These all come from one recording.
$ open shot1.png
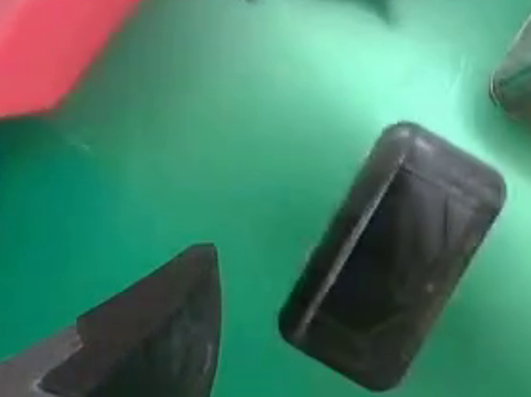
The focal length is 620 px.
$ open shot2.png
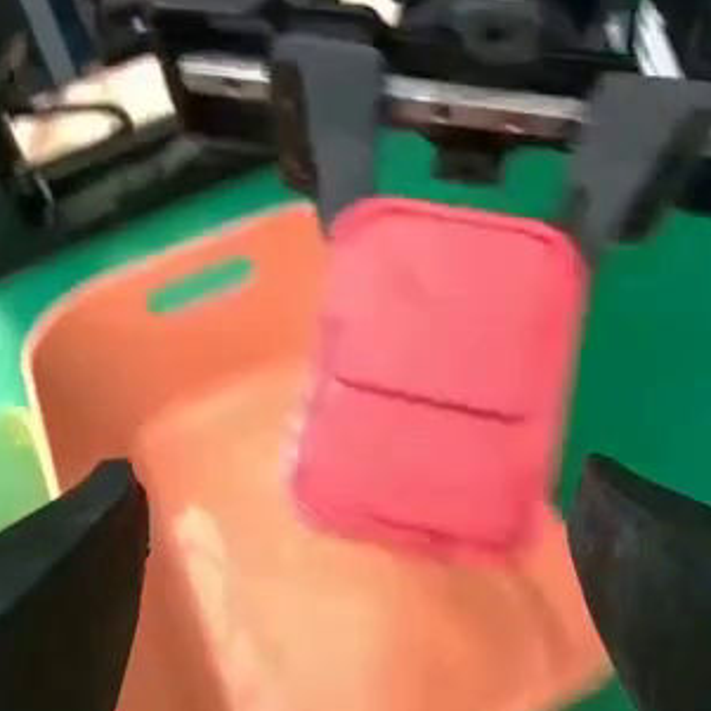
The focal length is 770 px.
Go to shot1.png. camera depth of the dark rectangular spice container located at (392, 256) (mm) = 138
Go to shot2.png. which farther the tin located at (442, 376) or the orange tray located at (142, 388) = orange tray
